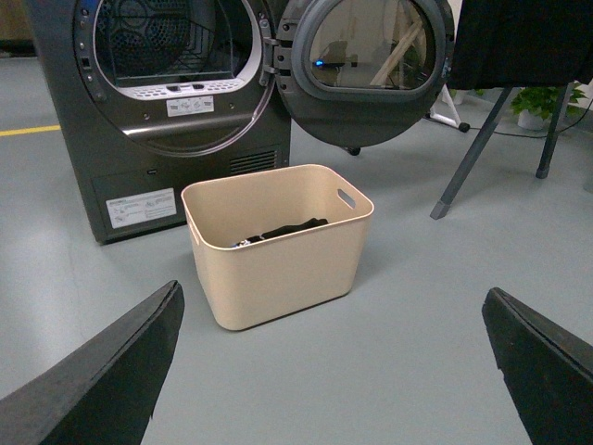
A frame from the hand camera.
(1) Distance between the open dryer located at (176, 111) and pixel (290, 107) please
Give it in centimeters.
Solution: 30.5 centimeters
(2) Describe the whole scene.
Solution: A dark front-loading laundry machine stands on a grey floor with its round door wide open. A beige bin with a dark item inside sits in front of it, and two dark gripper fingers reach in from the lower corners. Behind are a leafy green plant and some dark angled legs holding up a black object.
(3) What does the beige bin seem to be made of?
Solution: It seems to be made of smooth plastic.
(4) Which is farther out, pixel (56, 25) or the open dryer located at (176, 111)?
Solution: the open dryer located at (176, 111)
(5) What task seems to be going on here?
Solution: It looks like laundry is being moved between a bin and a front-loading machine.
